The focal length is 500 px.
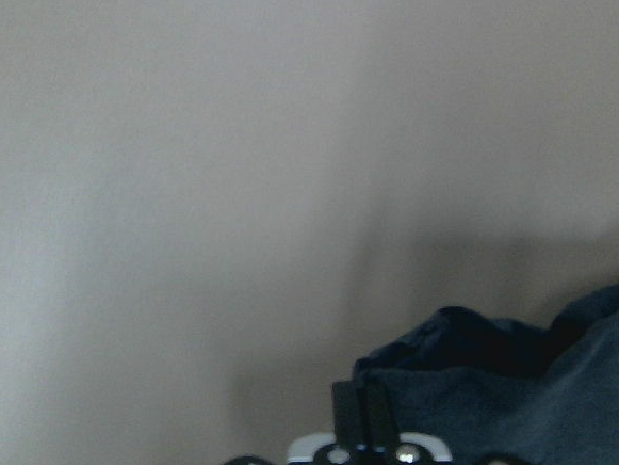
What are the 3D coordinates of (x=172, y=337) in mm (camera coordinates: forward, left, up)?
(164, 45, -34)

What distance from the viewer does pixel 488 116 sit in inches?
7.87

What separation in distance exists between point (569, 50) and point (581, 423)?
0.15 m

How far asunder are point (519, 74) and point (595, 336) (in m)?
0.11

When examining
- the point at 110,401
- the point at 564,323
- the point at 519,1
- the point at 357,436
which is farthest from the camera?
the point at 519,1

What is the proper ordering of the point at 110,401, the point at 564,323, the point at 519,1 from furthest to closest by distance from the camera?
the point at 519,1 → the point at 564,323 → the point at 110,401

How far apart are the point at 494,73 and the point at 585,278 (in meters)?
0.09

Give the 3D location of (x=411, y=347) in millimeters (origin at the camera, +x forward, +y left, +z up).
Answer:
(169, -35, -39)

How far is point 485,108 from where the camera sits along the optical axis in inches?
7.88

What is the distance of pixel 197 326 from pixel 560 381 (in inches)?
4.93

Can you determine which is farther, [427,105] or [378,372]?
[427,105]

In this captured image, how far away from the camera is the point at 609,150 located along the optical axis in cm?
21.2

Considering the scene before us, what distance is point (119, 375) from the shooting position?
6.28 inches

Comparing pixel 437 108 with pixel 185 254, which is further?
pixel 437 108

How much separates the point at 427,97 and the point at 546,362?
11.0cm

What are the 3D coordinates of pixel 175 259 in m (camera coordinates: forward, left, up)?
(0.166, 0.045, -0.009)

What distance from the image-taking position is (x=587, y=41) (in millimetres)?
215

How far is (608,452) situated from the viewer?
0.565 feet

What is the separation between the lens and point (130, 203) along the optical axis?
0.16 m

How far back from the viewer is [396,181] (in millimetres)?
188

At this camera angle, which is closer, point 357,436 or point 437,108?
point 357,436

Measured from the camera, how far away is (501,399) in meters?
0.16

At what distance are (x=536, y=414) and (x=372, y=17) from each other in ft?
0.51
